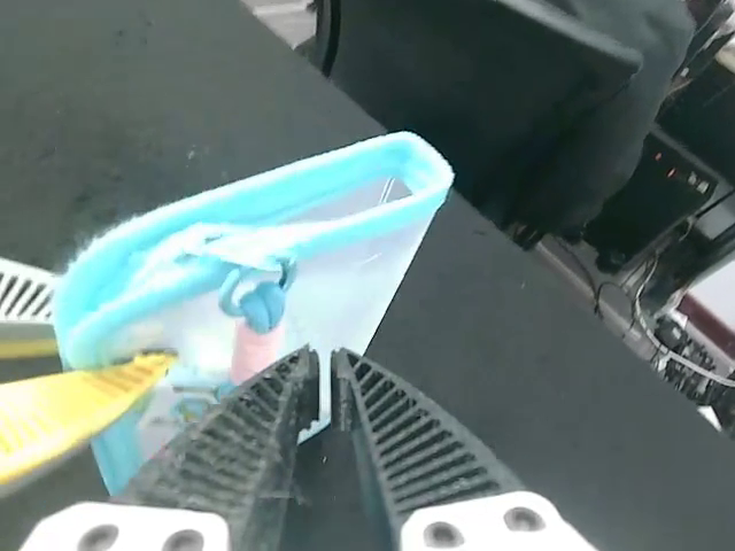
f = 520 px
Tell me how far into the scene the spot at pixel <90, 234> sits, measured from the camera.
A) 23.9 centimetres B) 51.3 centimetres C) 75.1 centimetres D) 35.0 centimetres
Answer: D) 35.0 centimetres
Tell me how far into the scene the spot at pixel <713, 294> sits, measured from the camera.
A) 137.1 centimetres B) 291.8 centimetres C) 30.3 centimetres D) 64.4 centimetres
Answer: A) 137.1 centimetres
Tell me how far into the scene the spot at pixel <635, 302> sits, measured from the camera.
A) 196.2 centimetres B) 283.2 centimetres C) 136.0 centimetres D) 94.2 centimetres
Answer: C) 136.0 centimetres
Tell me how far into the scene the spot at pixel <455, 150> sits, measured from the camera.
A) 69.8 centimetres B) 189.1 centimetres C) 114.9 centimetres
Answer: A) 69.8 centimetres
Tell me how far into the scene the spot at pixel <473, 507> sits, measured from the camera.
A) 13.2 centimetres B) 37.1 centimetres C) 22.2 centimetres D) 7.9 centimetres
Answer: D) 7.9 centimetres
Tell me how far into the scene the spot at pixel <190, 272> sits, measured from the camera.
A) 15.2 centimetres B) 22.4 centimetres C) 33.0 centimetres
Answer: A) 15.2 centimetres
